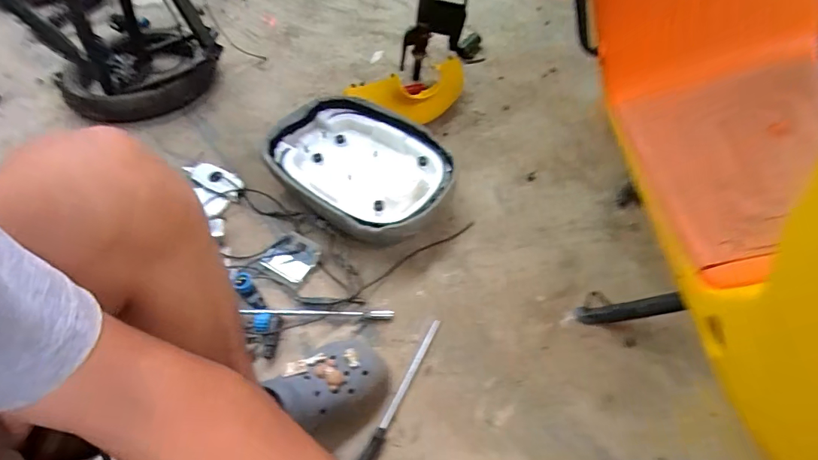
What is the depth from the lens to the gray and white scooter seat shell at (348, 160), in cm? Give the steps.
Edges: (289, 113), (437, 218)
True size parallel to the image plane ~ 35.3 cm
Size in pixels = sqrt((437 - 289)**2 + (218 - 113)**2) = 181 px
Focal length ~ 420 px
Distance = focal length * true size / size in pixels = 420 * 35.3 / 181 = 81.9 cm
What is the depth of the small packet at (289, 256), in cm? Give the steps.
Edges: (308, 238), (276, 276)
True size parallel to the image plane ~ 8.8 cm
Size in pixels = sqrt((308 - 276)**2 + (276 - 238)**2) = 50 px
Distance = focal length * true size / size in pixels = 420 * 8.8 / 50 = 73.9 cm
